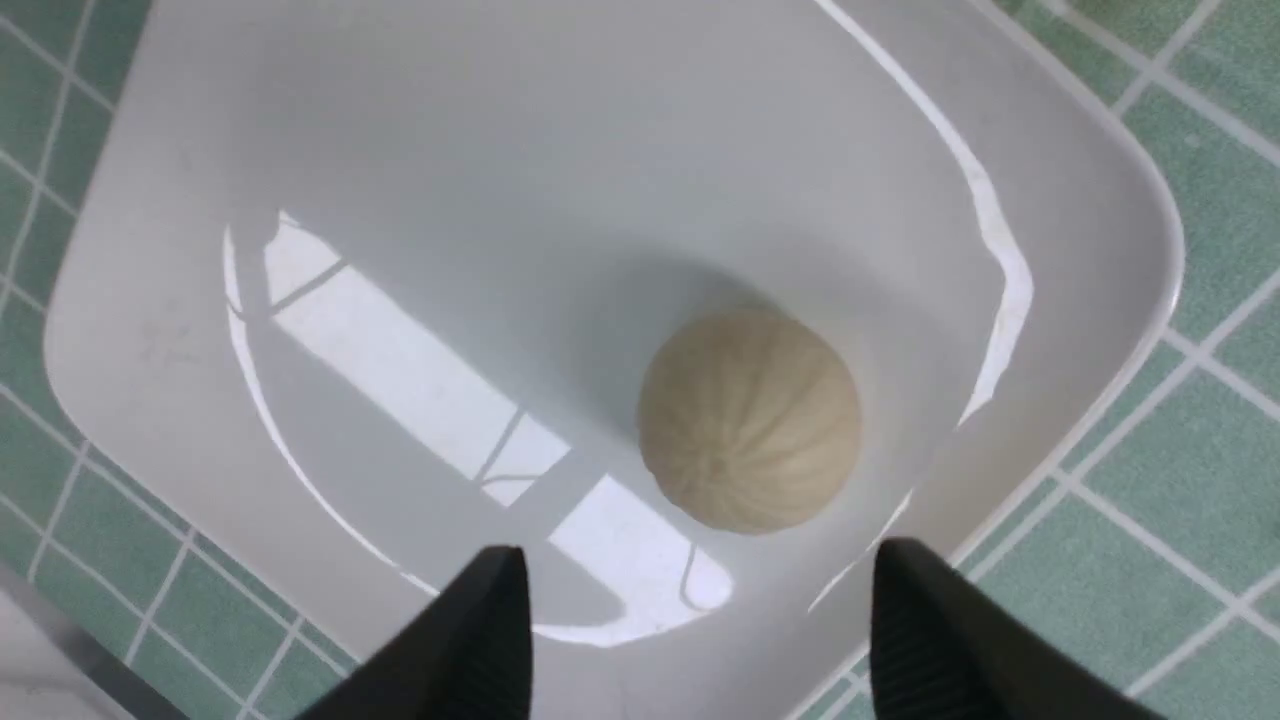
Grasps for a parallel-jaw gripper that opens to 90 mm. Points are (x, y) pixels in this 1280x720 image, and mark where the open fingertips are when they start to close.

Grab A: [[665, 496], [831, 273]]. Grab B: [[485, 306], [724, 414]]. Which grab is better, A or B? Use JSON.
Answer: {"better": "A", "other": "finger_hits_object"}

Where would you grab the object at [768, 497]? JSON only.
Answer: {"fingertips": [[646, 311], [879, 503]]}

